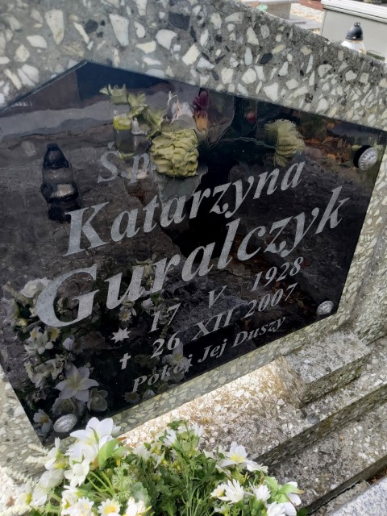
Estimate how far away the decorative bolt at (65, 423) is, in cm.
48.0
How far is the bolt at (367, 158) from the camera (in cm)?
47.4
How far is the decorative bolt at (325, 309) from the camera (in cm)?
62.6
